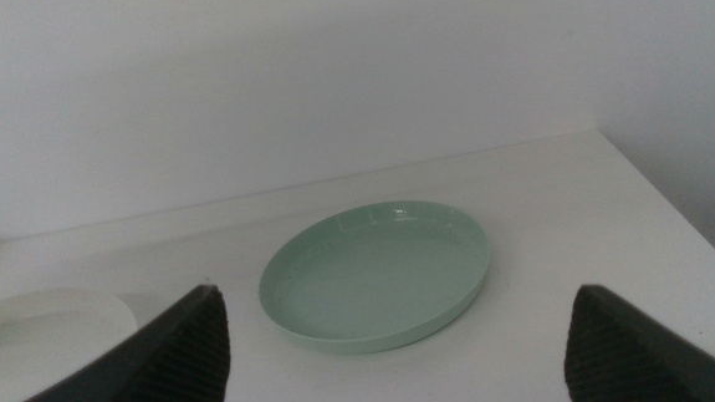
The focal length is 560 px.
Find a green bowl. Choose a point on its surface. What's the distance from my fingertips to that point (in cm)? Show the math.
Where the fingertips would meet: pixel (394, 332), depth ≈ 11.9 cm
Green bowl: pixel (374, 276), depth ≈ 45.3 cm
Forward = object depth − fingertip depth = 45.3 − 11.9 = 33.4 cm
Right of the fingertips ≈ 0.5 cm
Down from the fingertips ≈ 4.5 cm
Straight-line distance = √(forward² + right² + down²) = √(33.4² + 0.5² + 4.5²) = 33.7 cm
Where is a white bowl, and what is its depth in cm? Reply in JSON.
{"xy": [45, 320], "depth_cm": 50.4}
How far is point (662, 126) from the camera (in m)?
0.620
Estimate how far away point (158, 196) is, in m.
0.664
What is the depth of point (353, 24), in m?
0.577
